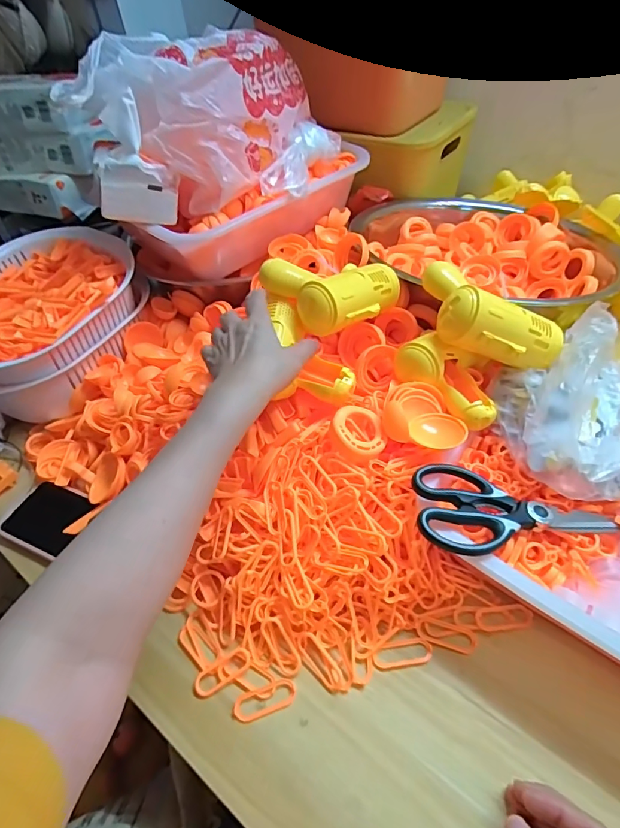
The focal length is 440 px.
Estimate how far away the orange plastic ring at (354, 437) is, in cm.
43.9
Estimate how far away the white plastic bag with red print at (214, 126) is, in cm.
56.8
